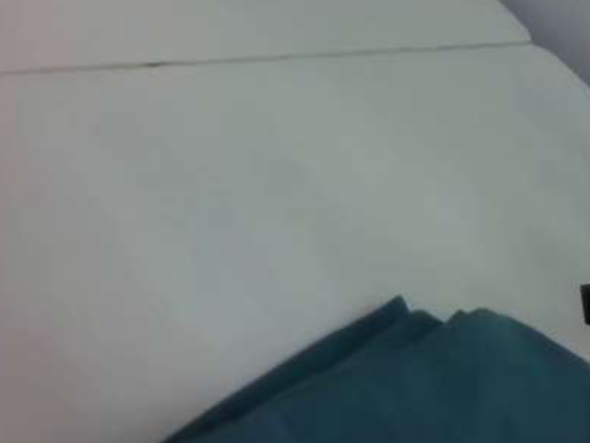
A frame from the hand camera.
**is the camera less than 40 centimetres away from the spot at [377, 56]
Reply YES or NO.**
NO.

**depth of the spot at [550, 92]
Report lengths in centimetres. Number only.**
75.8

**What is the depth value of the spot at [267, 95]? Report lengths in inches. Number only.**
21.1

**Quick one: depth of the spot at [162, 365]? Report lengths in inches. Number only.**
14.0

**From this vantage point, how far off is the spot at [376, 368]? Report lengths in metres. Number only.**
0.392

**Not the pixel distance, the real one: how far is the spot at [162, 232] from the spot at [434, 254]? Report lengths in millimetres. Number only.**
168

